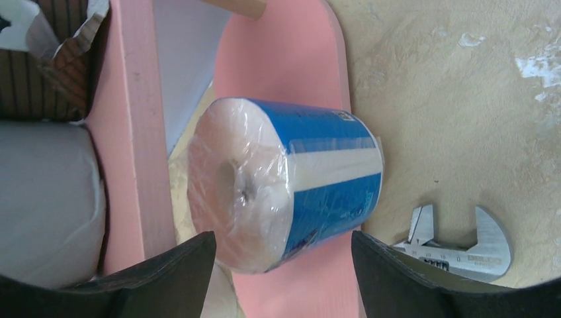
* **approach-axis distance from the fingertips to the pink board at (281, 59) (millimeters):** 192
